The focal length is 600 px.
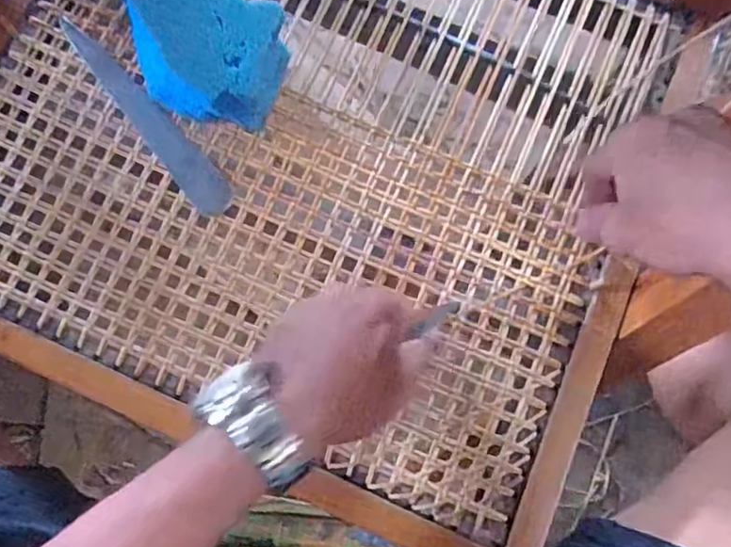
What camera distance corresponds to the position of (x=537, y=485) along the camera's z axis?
1.305ft

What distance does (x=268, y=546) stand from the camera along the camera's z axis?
0.44m

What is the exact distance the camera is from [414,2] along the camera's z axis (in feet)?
1.52

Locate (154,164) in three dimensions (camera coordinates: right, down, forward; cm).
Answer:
(-14.9, -7.7, 41.4)

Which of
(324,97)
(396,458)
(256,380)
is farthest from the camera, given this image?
(324,97)

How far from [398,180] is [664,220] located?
184 mm

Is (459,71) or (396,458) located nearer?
(396,458)

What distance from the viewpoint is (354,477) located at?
38.9 cm

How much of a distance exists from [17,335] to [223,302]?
0.14m

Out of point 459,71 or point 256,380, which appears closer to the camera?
point 256,380

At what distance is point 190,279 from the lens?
402 mm

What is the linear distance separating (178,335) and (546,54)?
0.34 m

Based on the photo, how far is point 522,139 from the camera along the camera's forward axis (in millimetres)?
448

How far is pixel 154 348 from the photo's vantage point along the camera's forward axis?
391 millimetres

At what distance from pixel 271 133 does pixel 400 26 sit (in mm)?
130

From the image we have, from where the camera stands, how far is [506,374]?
1.353 ft

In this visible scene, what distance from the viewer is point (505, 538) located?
1.281 ft

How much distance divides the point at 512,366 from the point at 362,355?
5.62 inches

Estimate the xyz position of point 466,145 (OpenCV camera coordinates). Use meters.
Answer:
(0.072, -0.092, 0.443)

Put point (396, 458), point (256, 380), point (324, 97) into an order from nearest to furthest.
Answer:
1. point (256, 380)
2. point (396, 458)
3. point (324, 97)

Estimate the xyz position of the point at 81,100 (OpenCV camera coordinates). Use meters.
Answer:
(-0.203, -0.124, 0.415)

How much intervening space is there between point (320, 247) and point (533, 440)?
19.2 cm
